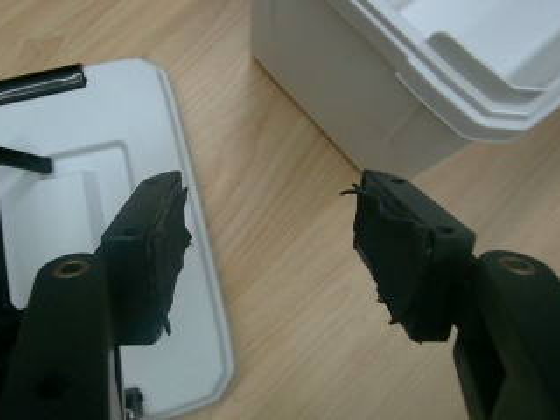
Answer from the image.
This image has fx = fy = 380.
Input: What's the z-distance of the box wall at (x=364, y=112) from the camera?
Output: Approximately 8.7 in.
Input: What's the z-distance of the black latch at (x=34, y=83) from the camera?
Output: Approximately 9.6 in.
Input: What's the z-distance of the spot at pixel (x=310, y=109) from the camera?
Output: Approximately 10.8 in.
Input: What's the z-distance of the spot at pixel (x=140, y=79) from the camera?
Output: Approximately 10.2 in.
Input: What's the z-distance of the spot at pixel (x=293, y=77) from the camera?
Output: Approximately 10.3 in.
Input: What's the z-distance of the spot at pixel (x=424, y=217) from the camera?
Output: Approximately 3.3 in.
